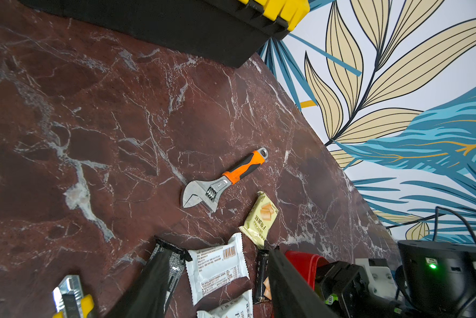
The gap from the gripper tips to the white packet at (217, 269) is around 16.8 cm.
